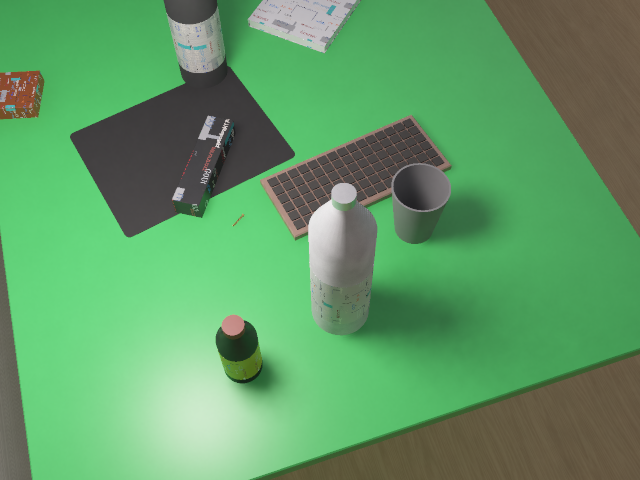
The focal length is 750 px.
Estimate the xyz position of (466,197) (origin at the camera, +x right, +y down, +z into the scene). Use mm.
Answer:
(246, -71, 1251)

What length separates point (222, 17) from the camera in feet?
4.859

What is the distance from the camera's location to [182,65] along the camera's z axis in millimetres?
1349

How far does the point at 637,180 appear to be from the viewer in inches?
91.03

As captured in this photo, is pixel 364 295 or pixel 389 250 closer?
pixel 364 295

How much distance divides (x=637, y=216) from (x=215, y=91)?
4.766ft

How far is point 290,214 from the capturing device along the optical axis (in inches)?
47.89

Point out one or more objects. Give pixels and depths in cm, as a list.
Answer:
- cup [418,195]: 120.0 cm
- bottle [239,349]: 99.6 cm

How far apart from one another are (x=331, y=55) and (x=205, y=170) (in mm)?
369

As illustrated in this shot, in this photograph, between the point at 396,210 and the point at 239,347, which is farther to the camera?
the point at 396,210

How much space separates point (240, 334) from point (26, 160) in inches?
22.90

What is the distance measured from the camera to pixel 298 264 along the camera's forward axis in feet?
3.895

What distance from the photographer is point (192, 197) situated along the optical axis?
120.9cm

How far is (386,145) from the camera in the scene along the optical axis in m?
1.289

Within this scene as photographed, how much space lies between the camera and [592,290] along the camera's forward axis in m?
1.158

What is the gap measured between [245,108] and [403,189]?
0.358 metres

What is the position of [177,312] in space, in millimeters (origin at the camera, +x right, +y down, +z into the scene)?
(-219, 111, 1145)

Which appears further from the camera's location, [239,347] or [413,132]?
[413,132]
